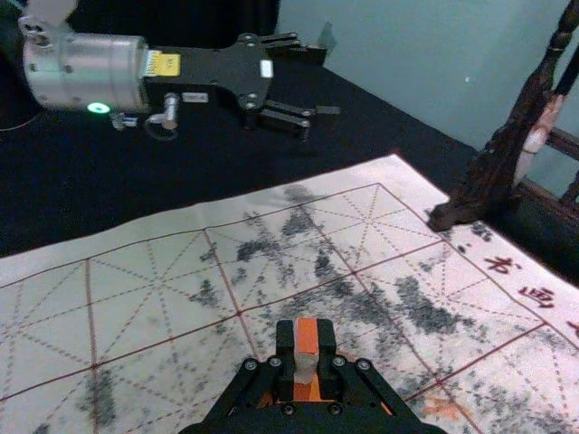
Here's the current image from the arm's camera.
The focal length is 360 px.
Prompt: need distance the spot at pixel (484, 291) to the small block near (307, 337)
Answer in cm. Roughly is fine.
Response: 20

Prompt: Any idea how far the spot at pixel (160, 198) is from the spot at pixel (70, 42) in cm? Roughly is fine.
Response: 16

Prompt: Would you say the spot at pixel (126, 372) or the small block near (307, 337) is farther from the camera?
Response: spot at pixel (126, 372)

Prompt: Distance of the spot at pixel (160, 198) from the lens in cm? Roughly is fine.
Response: 36

Prompt: The spot at pixel (126, 372) is how far from the spot at pixel (228, 282) in cm? Roughly is fine.
Response: 9

Prompt: What depth would a depth sensor at the camera report for the spot at pixel (228, 282) in cm? Roughly is fine.
Response: 28

